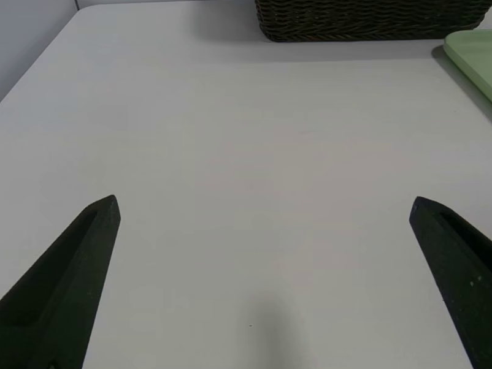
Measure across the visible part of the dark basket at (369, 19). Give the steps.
Actual size ≈ 23.6 cm
Edges: (257, 18), (483, 18)
Apparent size = 483 − 257 = 226 px
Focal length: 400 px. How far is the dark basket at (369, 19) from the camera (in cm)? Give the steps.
Depth = focal length × actual size / apparent size = 400 × 23.6 / 226 = 41.8 cm
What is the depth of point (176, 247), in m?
0.231
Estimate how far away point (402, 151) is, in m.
0.287
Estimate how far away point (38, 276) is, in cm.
8.5
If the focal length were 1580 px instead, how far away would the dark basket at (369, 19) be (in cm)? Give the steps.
Depth = focal length × actual size / apparent size = 1580 × 23.6 / 226 = 165.0 cm
